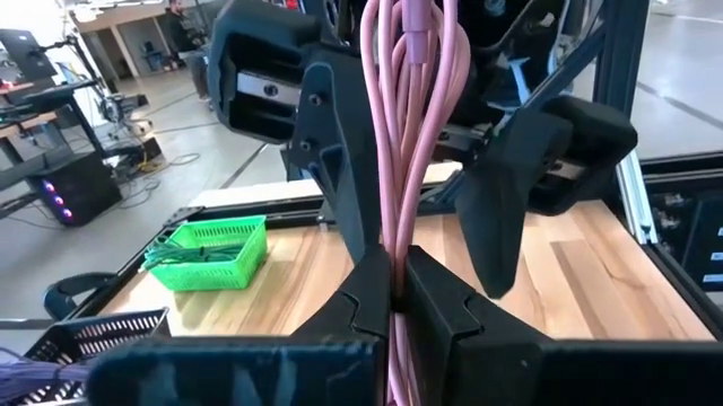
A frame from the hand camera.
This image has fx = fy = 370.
### Do you think the spot at column 576, row 231 or the spot at column 558, row 315 is closer to the camera?
the spot at column 558, row 315

### The spot at column 423, row 99 further away than the spot at column 585, row 276? Write 1 for yes and 0 for no.
0

### Which is nearest the camera out of the spot at column 97, row 255 and the spot at column 454, row 250?
the spot at column 454, row 250

### What depth does the camera see the spot at column 495, row 371 at? Round it. Write numbers in words.
five centimetres

### need distance the spot at column 423, row 99 to the spot at column 558, row 315
Round it. Write numbers in words.
thirty-six centimetres

